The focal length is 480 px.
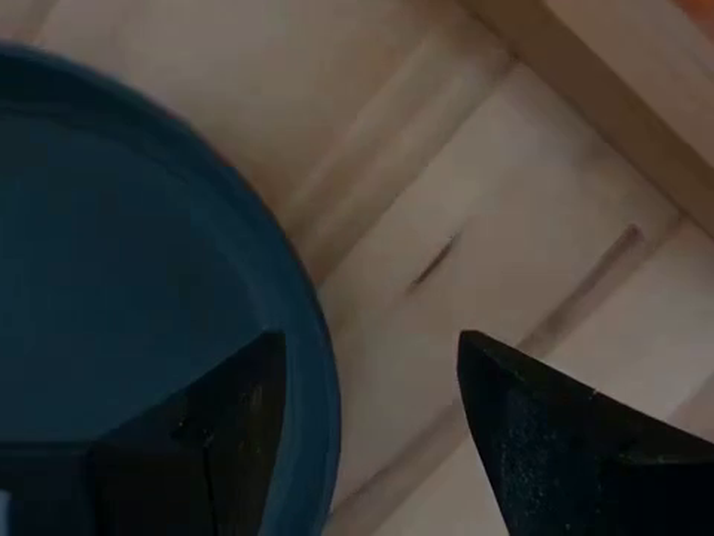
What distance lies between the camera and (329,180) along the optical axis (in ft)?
0.476

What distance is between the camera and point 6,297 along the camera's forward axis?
14.5 cm

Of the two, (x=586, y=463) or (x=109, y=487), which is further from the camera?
(x=586, y=463)

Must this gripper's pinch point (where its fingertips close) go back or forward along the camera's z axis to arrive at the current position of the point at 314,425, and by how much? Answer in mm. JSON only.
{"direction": "forward", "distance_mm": 34}

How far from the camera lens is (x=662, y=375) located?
6.18 inches

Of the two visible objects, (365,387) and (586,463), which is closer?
(586,463)

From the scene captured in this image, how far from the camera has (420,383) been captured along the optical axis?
156 millimetres

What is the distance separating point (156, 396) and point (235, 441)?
97mm

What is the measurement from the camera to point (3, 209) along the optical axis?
0.141 meters

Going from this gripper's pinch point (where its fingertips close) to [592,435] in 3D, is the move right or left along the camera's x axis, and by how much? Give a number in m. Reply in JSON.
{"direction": "right", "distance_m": 0.025}

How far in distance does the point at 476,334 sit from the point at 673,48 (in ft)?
0.268

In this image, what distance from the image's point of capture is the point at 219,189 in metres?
0.137

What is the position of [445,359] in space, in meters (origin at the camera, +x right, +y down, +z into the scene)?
(0.028, 0.029, 0.155)

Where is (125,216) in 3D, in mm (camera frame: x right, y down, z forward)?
(-69, -15, 141)

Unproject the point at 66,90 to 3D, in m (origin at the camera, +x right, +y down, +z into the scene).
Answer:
(-0.080, -0.049, 0.129)

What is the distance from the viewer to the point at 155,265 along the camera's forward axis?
0.472ft

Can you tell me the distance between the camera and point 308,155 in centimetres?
14.4

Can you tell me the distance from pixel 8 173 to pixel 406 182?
0.119 meters

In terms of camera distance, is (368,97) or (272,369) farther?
(368,97)

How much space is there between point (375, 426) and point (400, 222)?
67 mm

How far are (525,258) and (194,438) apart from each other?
0.118m

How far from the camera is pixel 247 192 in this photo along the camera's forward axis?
0.131m

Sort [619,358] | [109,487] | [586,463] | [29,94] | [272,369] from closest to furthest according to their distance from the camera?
[109,487]
[586,463]
[272,369]
[29,94]
[619,358]

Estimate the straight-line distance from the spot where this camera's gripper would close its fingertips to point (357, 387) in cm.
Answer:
4.9

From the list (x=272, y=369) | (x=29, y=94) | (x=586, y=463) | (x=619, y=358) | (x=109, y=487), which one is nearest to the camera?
(x=109, y=487)

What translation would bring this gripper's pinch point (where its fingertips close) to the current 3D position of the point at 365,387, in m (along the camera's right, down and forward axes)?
(-0.003, 0.018, 0.045)
